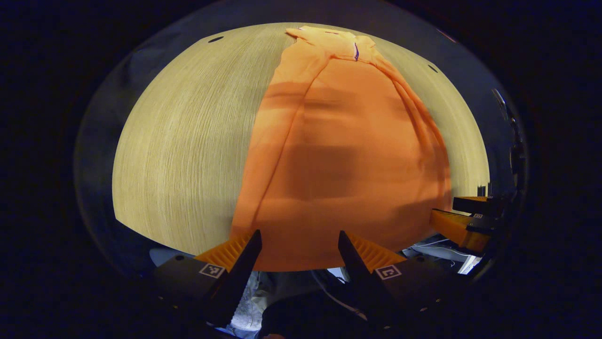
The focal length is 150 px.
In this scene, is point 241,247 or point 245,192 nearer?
point 241,247

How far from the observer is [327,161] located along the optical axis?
0.545ft

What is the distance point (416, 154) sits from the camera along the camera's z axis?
17.9 cm

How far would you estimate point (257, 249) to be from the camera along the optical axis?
125 mm

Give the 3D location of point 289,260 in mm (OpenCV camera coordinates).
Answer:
(-14, 114, 147)

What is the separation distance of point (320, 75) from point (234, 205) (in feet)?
0.783

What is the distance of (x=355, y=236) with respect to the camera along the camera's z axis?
128 millimetres

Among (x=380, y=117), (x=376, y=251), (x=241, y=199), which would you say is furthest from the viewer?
(x=380, y=117)

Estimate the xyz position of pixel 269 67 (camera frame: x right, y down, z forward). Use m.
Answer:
(-0.053, -0.200, 0.187)

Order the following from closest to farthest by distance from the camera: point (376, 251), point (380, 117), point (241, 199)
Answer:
1. point (376, 251)
2. point (241, 199)
3. point (380, 117)

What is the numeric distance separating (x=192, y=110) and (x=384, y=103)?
296 millimetres

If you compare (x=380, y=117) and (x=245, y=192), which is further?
(x=380, y=117)

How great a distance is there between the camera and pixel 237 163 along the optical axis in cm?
16.0

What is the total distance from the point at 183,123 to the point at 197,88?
8.3 centimetres

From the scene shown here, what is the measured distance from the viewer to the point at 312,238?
15.3cm

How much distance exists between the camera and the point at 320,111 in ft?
0.573

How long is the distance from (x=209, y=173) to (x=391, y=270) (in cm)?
20.1

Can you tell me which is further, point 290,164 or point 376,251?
point 290,164

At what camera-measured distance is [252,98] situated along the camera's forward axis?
0.571 feet

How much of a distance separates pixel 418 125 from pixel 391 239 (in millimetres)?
207

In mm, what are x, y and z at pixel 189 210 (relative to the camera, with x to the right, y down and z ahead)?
(-140, 53, 145)

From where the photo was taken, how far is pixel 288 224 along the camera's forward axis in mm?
152

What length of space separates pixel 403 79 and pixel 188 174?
41.1cm
